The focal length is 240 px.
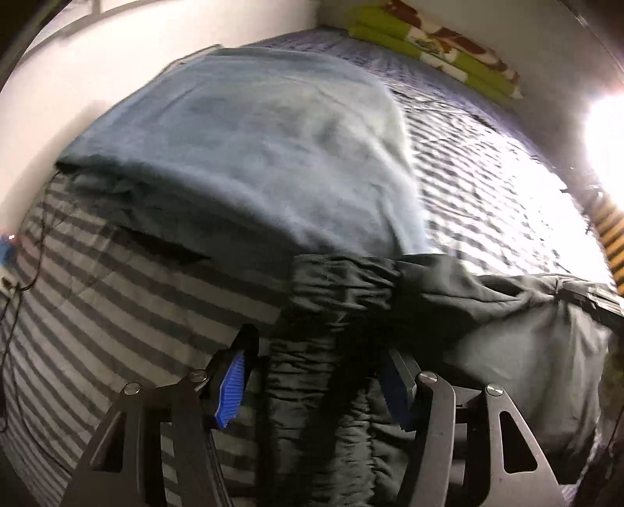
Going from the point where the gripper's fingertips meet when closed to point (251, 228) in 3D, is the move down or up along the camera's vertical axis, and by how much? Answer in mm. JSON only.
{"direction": "up", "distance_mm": 50}

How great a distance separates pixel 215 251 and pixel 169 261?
0.066 meters

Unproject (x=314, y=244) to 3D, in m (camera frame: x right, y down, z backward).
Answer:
(0.001, -0.009, -0.102)

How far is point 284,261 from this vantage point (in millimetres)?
113

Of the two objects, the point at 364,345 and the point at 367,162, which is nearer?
the point at 364,345

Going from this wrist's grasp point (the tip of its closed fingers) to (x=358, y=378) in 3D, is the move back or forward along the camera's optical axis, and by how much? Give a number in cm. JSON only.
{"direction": "back", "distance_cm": 3.4}

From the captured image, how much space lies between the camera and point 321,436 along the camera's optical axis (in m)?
0.086

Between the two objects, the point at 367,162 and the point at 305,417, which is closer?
the point at 305,417

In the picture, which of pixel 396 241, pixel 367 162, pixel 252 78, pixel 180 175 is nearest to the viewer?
pixel 180 175

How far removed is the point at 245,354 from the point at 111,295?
132mm

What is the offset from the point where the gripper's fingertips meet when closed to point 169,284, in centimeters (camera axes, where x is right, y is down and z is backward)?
(-9.8, -2.1, -1.4)

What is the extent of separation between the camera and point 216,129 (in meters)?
0.117

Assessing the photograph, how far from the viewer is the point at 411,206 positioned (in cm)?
12.8

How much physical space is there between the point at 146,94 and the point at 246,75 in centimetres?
9.0

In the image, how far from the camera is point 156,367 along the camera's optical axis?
118 mm

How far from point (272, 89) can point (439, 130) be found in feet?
0.950

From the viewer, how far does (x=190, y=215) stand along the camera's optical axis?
10.2cm

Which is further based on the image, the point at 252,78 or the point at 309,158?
the point at 252,78

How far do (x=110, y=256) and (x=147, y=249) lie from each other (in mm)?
40

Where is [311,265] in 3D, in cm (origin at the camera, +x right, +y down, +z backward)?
(0.0, 0.0, -9.8)

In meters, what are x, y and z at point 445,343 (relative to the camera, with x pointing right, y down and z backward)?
(0.066, 0.039, -0.102)

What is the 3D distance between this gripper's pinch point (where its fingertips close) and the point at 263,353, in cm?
3.4

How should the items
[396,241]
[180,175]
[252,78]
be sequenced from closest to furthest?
[180,175], [396,241], [252,78]

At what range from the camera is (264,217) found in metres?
0.096

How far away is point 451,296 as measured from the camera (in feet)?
0.309

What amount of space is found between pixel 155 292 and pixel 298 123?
0.148 metres

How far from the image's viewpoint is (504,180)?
0.903 ft
